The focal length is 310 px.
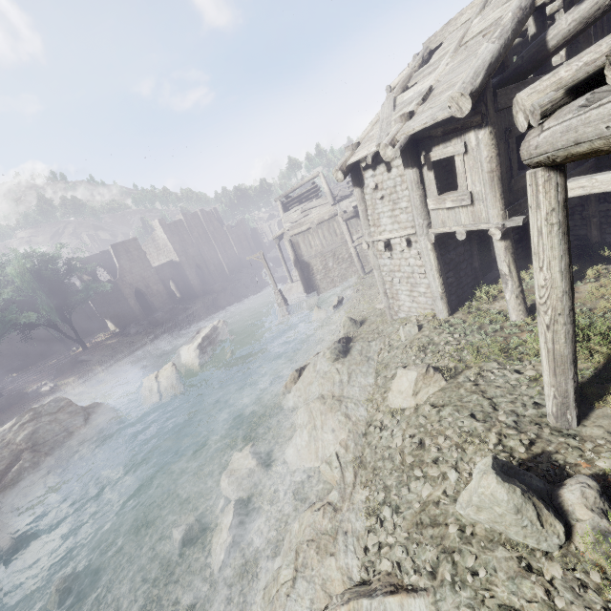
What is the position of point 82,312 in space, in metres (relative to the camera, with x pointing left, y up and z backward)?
(33.50, -1.08, -45.91)

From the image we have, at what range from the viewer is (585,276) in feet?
30.9

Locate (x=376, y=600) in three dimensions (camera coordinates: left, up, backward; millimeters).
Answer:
(-1007, -4169, -4324)

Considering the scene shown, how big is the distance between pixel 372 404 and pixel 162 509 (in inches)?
314

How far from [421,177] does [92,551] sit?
51.8 ft

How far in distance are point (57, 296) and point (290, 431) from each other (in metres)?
33.5

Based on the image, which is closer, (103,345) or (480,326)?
(480,326)

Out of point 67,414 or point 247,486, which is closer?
point 247,486

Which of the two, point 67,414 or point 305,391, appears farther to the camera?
point 67,414

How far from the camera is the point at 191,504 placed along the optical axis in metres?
9.80

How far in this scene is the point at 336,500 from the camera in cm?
655

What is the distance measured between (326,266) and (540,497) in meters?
23.9

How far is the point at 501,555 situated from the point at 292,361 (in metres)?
12.6

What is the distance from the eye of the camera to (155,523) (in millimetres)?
9844

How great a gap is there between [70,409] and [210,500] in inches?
503

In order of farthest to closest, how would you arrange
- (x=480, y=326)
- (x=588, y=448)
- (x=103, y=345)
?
1. (x=103, y=345)
2. (x=480, y=326)
3. (x=588, y=448)

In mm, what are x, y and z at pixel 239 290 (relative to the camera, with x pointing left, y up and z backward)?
(10357, 2310, -47688)

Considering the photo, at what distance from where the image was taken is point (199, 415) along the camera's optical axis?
1569 cm

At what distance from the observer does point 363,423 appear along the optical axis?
8289 millimetres

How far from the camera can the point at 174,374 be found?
1972 centimetres

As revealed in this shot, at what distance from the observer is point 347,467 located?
23.6ft

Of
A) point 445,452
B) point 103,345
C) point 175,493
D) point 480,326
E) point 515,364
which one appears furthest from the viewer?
point 103,345

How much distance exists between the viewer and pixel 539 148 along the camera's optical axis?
11.5ft
